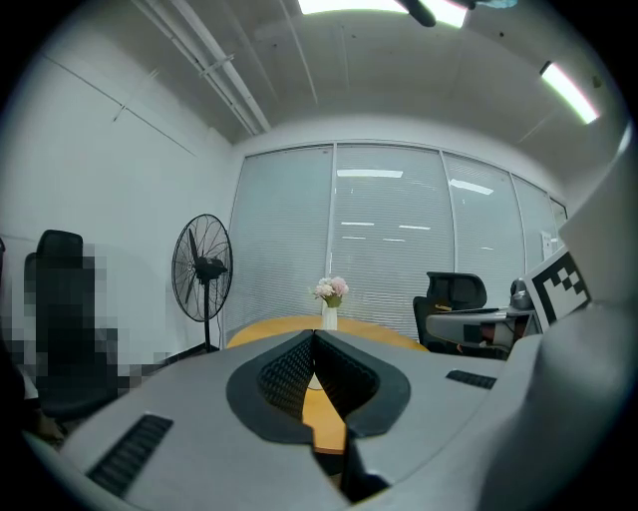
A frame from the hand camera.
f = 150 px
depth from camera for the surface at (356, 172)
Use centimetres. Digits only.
129
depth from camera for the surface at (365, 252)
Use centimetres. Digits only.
122
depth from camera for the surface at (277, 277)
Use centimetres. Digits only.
136
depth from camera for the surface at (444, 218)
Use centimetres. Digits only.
110
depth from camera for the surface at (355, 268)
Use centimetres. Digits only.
123
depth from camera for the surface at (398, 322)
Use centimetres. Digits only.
111
